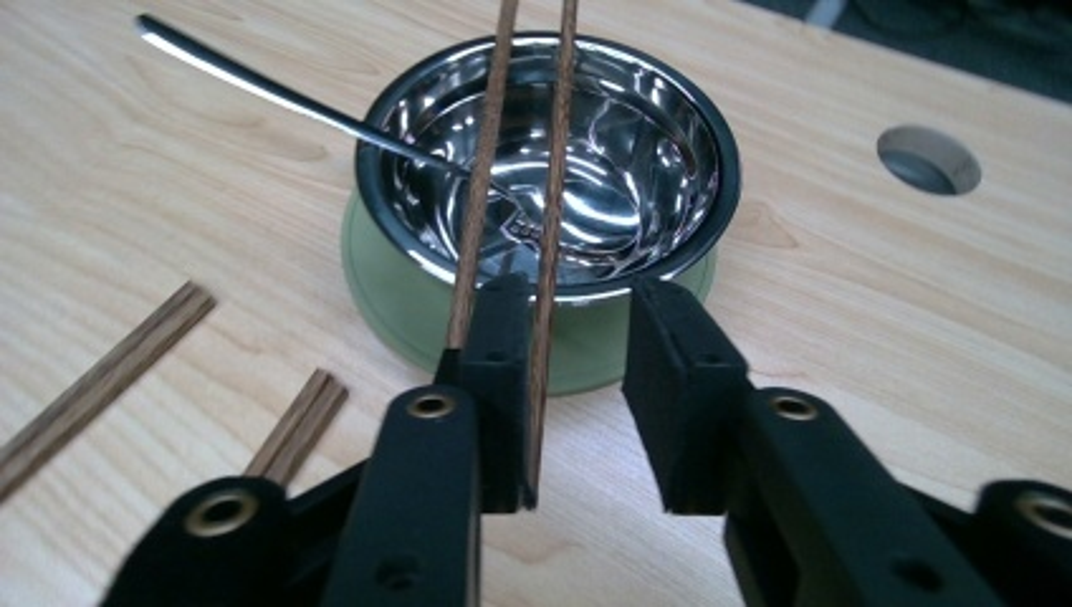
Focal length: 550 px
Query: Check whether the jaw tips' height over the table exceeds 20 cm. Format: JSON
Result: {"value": false}
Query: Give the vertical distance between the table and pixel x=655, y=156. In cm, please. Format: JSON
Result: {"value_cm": 3.1}
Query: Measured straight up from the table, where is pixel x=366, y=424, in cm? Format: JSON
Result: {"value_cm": 0.0}
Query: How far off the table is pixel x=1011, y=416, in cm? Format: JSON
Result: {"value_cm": 0.0}
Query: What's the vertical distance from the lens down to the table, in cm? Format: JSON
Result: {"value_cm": 19.1}
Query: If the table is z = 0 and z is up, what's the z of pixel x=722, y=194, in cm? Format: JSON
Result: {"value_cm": 5.1}
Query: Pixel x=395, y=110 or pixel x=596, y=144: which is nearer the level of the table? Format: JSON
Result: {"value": "pixel x=596, y=144"}
